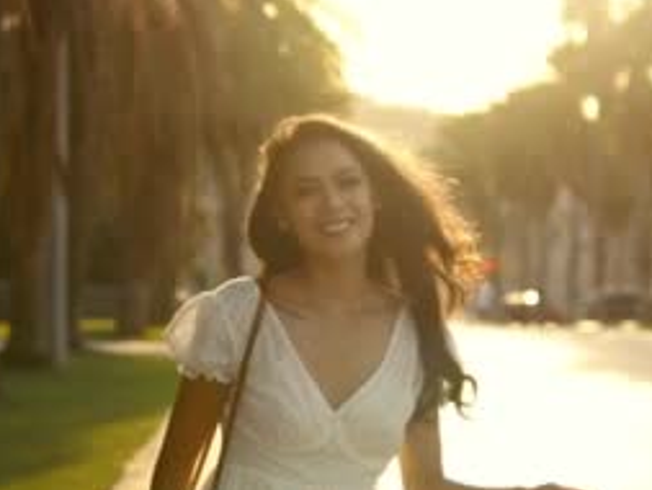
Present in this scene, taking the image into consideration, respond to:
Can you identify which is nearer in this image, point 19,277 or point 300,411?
point 300,411

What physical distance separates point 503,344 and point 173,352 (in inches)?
2078

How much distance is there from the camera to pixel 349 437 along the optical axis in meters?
4.82

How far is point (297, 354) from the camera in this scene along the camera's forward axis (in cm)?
487

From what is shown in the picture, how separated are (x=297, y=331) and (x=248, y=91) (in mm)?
40682

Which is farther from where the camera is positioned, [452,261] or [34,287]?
[34,287]

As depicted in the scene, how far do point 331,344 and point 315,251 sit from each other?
0.64 ft

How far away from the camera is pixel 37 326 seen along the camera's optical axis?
113 feet

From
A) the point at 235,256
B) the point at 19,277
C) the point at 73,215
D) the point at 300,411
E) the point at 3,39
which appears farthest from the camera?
the point at 235,256

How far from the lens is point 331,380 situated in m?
4.89

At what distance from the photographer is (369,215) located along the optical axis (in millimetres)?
5047

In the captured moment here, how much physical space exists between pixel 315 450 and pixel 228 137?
139 feet

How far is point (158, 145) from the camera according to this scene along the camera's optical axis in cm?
2540

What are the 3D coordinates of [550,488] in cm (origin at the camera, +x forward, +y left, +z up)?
(502, -45, -49)

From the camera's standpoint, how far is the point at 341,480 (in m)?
4.83

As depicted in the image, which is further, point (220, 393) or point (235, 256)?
point (235, 256)

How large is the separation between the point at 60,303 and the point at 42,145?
10.6m

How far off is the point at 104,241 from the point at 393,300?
217 feet

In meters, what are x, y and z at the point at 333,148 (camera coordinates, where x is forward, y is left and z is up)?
(5.05, -0.02, 0.19)

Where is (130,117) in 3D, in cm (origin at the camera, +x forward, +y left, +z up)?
(2008, 155, 101)

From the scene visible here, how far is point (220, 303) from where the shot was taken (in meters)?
4.90

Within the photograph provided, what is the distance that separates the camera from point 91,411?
25451 millimetres

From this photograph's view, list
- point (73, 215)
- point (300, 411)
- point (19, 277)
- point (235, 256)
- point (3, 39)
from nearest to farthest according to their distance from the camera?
point (300, 411) → point (3, 39) → point (19, 277) → point (73, 215) → point (235, 256)
